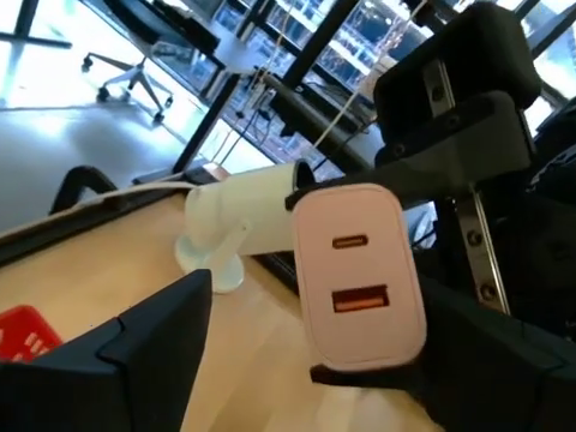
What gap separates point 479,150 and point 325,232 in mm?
72

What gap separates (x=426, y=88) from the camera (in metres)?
0.177

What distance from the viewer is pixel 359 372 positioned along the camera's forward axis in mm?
90

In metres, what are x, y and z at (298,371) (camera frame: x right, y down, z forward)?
(0.012, 0.194, 0.483)

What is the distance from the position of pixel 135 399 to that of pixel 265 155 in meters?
2.721

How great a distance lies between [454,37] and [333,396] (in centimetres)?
44.2

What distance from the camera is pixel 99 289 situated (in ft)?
1.268

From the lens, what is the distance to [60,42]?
2.632m

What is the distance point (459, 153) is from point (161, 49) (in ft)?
8.850

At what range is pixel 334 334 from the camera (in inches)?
3.38

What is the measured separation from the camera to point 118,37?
3208mm

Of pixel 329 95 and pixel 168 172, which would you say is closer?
pixel 329 95

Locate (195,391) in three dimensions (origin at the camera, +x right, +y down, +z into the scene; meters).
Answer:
(-0.091, 0.172, 0.372)

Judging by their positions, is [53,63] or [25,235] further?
[53,63]

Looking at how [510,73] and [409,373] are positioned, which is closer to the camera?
[409,373]

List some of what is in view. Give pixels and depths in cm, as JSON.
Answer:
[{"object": "pink charger block", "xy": [358, 279], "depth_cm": 8.9}]

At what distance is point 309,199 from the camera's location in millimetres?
93

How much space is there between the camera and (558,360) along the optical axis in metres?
0.061
